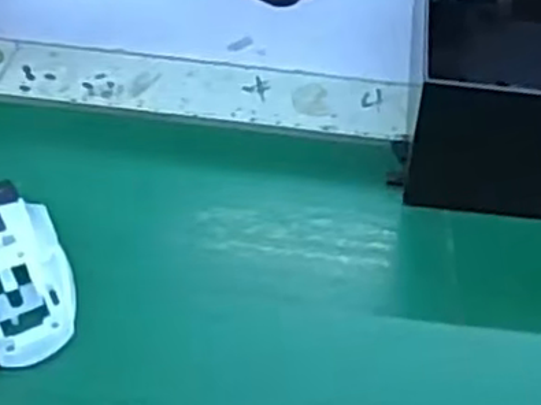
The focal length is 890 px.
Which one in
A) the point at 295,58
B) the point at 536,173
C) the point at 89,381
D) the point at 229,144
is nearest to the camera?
the point at 89,381

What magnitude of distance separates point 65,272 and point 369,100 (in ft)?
0.71

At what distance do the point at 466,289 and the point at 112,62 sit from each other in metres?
0.27

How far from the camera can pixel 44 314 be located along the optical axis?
0.43 m

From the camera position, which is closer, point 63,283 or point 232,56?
point 63,283

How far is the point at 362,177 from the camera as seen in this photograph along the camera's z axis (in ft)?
1.65

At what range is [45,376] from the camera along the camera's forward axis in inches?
16.43

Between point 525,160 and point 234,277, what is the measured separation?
0.17m

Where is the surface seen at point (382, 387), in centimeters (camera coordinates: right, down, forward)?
(5.2, 8.6, 40.8)

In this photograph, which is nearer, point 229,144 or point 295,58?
point 229,144

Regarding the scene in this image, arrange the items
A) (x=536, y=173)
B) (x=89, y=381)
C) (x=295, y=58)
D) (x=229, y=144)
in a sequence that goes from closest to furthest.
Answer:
(x=89, y=381), (x=536, y=173), (x=229, y=144), (x=295, y=58)

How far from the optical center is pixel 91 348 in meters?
0.43

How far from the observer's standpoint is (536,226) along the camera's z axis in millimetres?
481

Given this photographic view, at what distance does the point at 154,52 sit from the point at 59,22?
71mm

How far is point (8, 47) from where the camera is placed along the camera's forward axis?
57.0 centimetres

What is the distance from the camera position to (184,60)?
22.51 inches

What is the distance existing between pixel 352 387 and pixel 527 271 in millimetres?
118

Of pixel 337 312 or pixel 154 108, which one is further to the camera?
pixel 154 108

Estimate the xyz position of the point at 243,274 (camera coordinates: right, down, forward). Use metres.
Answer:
(-0.014, 0.037, 0.455)

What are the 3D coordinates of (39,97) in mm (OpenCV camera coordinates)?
(-141, -64, 543)

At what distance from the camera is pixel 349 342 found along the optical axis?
426 mm

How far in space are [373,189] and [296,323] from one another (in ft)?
0.34

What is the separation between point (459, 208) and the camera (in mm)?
478
